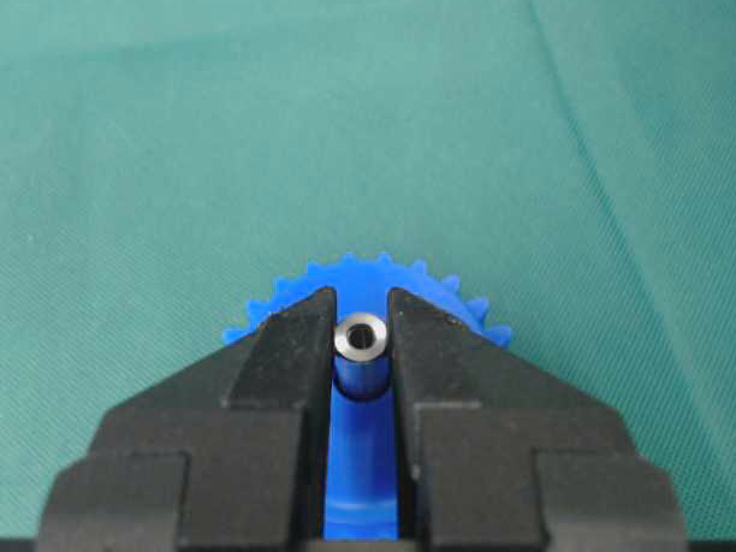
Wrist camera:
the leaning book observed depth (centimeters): No leaning book visible.
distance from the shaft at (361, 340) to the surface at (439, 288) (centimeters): 4.0
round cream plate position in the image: Not in this picture.
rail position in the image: No rail in view.
